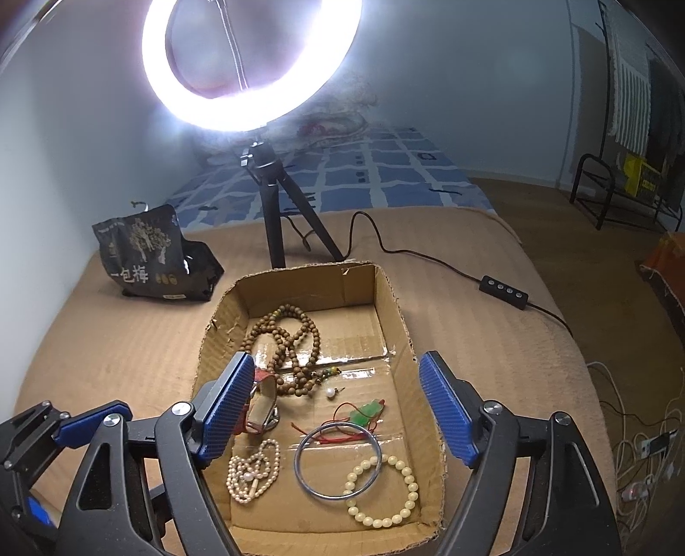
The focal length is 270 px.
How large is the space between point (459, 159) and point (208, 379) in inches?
66.30

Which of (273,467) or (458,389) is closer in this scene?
(458,389)

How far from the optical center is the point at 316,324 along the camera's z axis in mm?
298

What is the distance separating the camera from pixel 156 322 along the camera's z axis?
0.32 metres

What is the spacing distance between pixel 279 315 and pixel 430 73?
4.911 ft

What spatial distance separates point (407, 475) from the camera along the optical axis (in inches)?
6.29

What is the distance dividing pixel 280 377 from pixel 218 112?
288 mm

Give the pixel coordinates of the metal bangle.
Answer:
[338, 461]

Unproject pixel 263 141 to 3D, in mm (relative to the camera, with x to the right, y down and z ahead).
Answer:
(-86, -150, 254)

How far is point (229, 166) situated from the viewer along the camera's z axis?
0.94m

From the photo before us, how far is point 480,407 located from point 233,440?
0.22m

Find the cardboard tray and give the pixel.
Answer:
(397, 300)

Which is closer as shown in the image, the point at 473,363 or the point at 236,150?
the point at 473,363

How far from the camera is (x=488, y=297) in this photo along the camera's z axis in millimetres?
307

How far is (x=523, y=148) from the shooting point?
50.48 inches

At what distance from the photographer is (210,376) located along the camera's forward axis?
204mm

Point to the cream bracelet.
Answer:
(380, 491)

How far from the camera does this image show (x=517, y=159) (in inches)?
52.82

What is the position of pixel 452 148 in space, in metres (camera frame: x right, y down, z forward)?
(0.666, -0.783, 1.367)

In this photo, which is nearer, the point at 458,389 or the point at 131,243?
the point at 458,389
